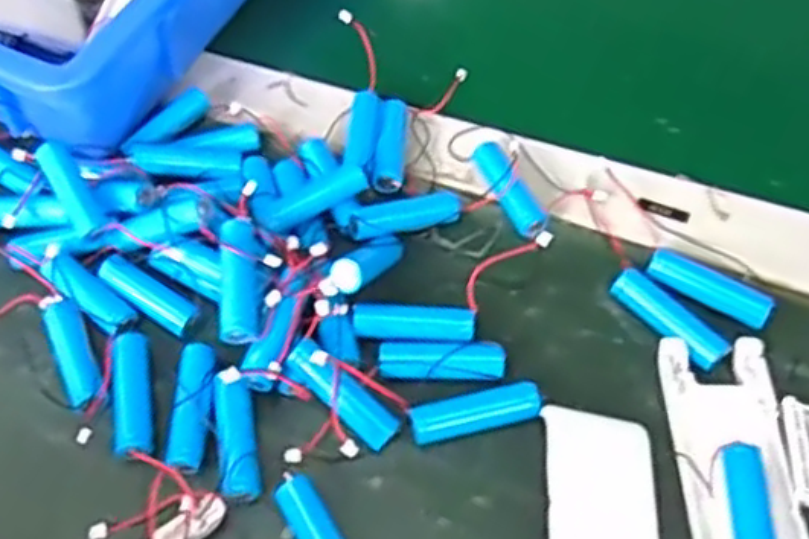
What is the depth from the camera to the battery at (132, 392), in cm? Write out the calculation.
Edges: (129, 331), (134, 452)
True size across the view ≈ 4.9 cm
Apparent size = √((134 - 129)² + (452 - 331)²) = 121 px
Focal length ≈ 900 px
Depth = focal length · true size / apparent size = 900 · 4.9 / 121 = 36.4 cm
